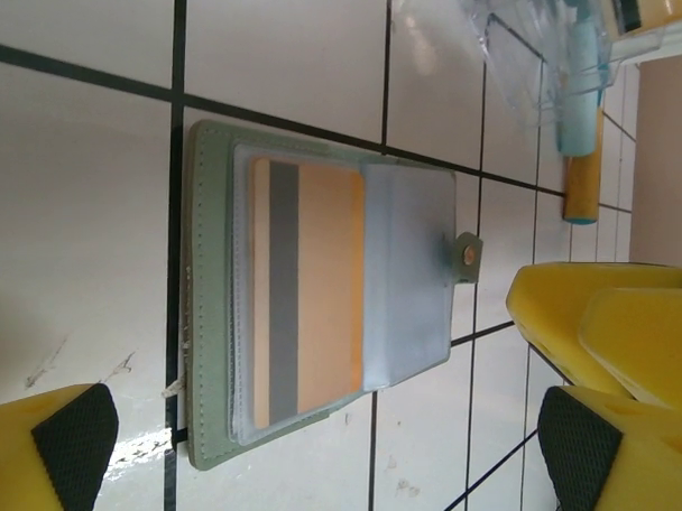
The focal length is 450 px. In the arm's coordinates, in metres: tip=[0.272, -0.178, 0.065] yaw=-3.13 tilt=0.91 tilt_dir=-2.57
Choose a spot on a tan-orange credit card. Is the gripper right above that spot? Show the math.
Tan-orange credit card: at (307, 291)
Spot straight below the gripper: (192, 357)
Offset right in the picture ≈ 0.042 m
Offset up in the picture ≈ 0.016 m
Picture right, in the arm's axes = (cos(yaw), sin(yaw)) = (cos(-3.13), sin(-3.13)) = (-1.000, -0.012)
Picture up, in the arm's axes = (-sin(yaw), cos(yaw)) = (0.012, -1.000)
Move = offset right * picture right + offset up * picture up = 0.042 * (-1.000, -0.012) + 0.016 * (0.012, -1.000) = (-0.042, -0.017) m
Goal = tip + move = (0.272, -0.178) + (-0.042, -0.017) = (0.230, -0.195) m
Length of the move = sqrt((-0.042)^2 + (-0.017)^2) = 0.045 m
Lined up (within 0.02 m)? 0.045 >= 0.02, so no
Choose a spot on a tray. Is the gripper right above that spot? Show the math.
Tray: at (525, 52)
Spot straight below the gripper: (192, 357)
Offset right in the picture ≈ 0.260 m
Offset up in the picture ≈ 0.164 m
Picture right, in the arm's axes = (cos(yaw), sin(yaw)) = (cos(-3.13), sin(-3.13)) = (-1.000, -0.012)
Picture up, in the arm's axes = (-sin(yaw), cos(yaw)) = (0.012, -1.000)
Move = offset right * picture right + offset up * picture up = 0.260 * (-1.000, -0.012) + 0.164 * (0.012, -1.000) = (-0.258, -0.167) m
Goal = tip + move = (0.272, -0.178) + (-0.258, -0.167) = (0.014, -0.345) m
Length of the move = sqrt((-0.258)^2 + (-0.167)^2) = 0.307 m
Lined up (within 0.02 m)? 0.307 >= 0.02, so no
